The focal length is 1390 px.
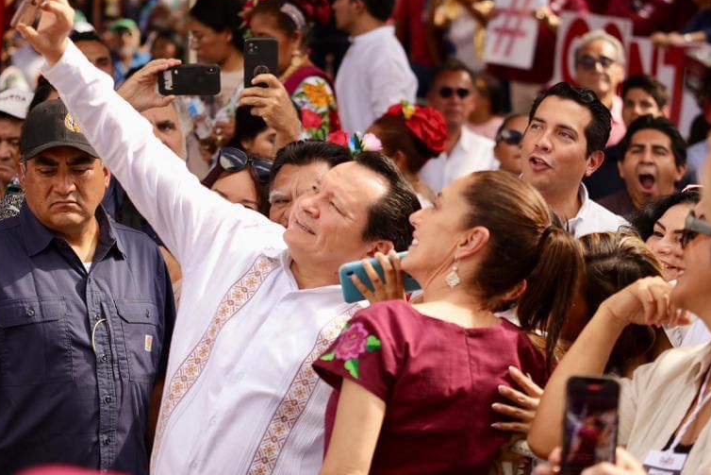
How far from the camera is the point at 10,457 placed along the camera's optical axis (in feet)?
13.0

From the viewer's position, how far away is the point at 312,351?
3.44m

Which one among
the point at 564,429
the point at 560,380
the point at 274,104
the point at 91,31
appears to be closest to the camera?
the point at 564,429

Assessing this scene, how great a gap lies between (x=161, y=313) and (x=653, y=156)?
2969 mm

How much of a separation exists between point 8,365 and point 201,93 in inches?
45.9

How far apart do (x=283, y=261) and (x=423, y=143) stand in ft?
7.72

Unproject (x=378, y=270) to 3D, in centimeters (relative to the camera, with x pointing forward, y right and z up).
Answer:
(335, 6, -8)

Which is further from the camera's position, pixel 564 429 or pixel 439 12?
pixel 439 12

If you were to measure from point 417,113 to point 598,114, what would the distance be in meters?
0.92

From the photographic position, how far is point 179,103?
667 centimetres

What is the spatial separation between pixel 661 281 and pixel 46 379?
1.86 metres

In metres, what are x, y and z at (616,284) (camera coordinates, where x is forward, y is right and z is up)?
(3.55, 0.67, -0.12)

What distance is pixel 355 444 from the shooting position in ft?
9.74

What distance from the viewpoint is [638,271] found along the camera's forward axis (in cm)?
356

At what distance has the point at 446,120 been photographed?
8.51 meters

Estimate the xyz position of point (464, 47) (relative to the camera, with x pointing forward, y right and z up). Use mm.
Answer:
(10729, 843, 1466)

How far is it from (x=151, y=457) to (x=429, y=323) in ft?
3.42

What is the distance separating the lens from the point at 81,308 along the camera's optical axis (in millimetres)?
4056

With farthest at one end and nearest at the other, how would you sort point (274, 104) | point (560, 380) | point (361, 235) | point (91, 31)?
1. point (91, 31)
2. point (274, 104)
3. point (361, 235)
4. point (560, 380)

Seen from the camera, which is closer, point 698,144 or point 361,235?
point 361,235

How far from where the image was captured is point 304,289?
3.59 meters

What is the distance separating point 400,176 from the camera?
3.75 m

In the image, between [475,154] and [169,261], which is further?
[475,154]
